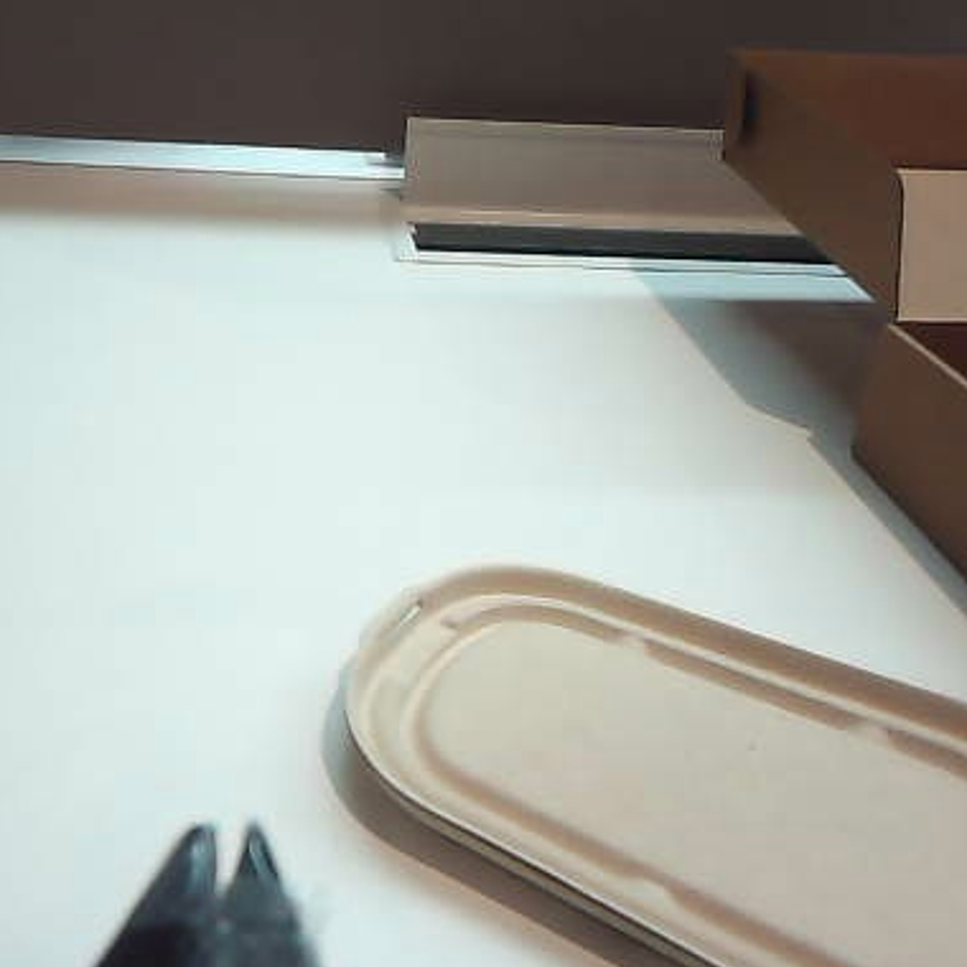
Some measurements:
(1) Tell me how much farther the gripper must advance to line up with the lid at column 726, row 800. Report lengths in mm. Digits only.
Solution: 154
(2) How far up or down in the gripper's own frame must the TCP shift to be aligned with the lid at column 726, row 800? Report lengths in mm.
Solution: down 160
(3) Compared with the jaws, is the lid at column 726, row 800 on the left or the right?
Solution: right
